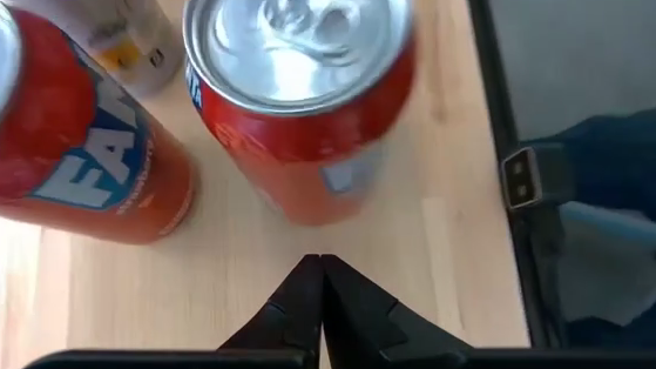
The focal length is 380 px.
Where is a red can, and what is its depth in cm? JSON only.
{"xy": [303, 99], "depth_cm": 8.5}
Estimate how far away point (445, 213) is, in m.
0.338
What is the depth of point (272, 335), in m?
0.062
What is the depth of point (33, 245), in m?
0.383
